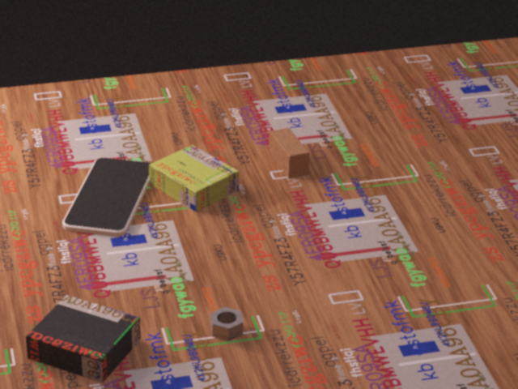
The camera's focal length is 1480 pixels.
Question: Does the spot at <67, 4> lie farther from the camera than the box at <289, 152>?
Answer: yes

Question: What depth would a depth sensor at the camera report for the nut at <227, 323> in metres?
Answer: 1.52 meters

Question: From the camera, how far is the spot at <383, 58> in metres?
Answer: 2.07 meters

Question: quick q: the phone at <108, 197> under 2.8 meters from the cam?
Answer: yes

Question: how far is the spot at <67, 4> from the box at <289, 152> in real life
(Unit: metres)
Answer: 2.33 meters

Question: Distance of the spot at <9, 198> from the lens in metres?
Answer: 1.75 meters

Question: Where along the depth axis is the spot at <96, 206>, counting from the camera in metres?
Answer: 1.72 meters

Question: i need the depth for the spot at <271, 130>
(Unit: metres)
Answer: 1.83 meters

